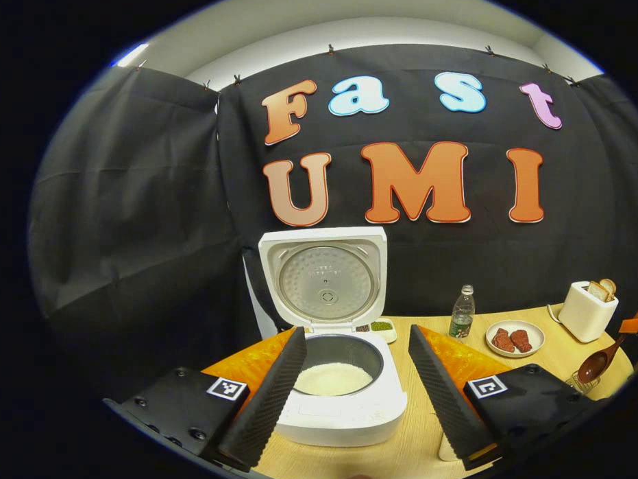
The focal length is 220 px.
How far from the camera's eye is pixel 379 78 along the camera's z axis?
1.969 feet

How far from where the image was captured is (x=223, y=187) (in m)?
1.021

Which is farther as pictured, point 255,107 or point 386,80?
point 255,107

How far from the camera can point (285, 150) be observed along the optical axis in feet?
2.801

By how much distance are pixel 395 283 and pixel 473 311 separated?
350 millimetres

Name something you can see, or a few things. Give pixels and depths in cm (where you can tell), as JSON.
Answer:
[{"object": "small condiment dish", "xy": [381, 328], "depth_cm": 64.8}, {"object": "water bottle", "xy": [461, 311]}, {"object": "white rice cooker", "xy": [341, 405], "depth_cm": 22.9}, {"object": "chopstick holder", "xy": [575, 383]}, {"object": "white container", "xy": [445, 446]}, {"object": "spoon", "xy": [595, 367]}]

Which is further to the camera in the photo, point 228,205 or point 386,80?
point 228,205

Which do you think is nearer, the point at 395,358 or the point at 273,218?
the point at 395,358

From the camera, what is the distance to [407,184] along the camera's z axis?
2.141 feet

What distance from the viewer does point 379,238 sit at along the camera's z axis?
14.21 inches

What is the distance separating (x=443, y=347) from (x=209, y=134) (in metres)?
1.257

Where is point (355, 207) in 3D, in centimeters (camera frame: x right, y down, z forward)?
(12.7, -12.9, 76.4)

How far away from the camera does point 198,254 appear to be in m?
0.821

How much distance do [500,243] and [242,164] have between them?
1.165m

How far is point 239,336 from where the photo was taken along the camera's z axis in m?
0.983

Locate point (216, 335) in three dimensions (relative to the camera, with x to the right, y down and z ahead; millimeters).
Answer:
(-489, 485, 836)

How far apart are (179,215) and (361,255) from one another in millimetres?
753

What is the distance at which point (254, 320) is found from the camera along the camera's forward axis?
1128 millimetres
